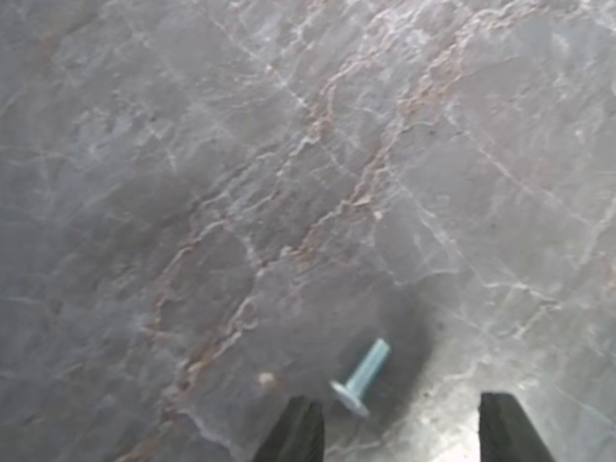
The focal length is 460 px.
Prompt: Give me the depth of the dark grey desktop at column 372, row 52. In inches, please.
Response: Close to 5 inches.

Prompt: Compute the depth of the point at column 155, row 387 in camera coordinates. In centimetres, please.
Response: The camera is 12 centimetres from the point at column 155, row 387.

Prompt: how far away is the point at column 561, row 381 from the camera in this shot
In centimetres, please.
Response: Looks like 12 centimetres.

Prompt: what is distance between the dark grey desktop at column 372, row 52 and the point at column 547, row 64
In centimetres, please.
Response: About 5 centimetres apart.

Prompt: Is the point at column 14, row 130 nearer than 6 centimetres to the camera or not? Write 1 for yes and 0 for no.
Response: 0

